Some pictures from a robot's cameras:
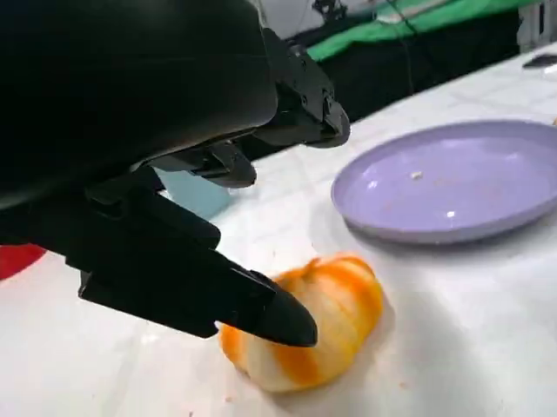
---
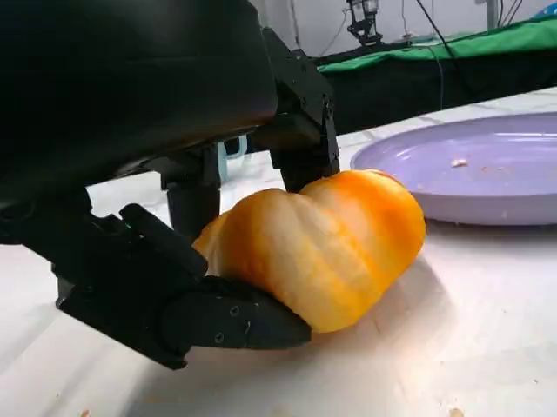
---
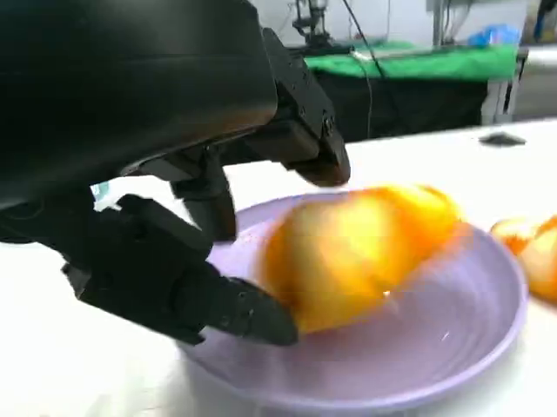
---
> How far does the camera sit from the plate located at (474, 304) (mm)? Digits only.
182
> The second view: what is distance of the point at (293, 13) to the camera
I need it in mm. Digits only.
1480
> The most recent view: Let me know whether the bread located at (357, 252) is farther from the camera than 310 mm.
no
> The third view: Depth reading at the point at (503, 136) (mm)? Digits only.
493
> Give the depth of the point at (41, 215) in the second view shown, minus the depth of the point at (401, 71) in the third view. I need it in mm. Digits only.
-669
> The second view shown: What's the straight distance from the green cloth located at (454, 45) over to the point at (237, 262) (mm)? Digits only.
856
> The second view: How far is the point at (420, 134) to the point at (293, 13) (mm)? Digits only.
1410
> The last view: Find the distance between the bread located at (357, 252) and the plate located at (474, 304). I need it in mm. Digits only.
92
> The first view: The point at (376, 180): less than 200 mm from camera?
no
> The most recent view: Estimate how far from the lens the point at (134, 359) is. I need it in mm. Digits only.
183
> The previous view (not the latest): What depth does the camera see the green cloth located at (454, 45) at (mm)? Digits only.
761
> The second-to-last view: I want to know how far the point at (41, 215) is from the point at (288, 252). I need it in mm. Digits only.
65
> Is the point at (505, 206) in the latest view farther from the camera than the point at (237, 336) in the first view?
yes
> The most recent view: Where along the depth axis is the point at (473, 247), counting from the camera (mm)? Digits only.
209
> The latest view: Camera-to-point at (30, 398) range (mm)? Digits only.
168
